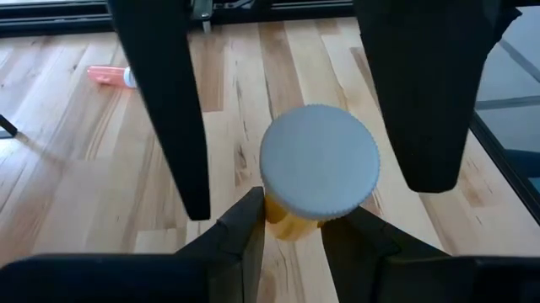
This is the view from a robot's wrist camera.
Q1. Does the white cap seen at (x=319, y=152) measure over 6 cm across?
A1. No.

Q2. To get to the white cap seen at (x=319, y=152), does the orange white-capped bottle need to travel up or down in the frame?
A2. Down.

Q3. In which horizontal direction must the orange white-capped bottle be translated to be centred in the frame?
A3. Right.

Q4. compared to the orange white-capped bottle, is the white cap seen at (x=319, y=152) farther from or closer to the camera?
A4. Closer.

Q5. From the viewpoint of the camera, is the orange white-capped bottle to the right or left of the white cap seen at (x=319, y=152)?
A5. Left.

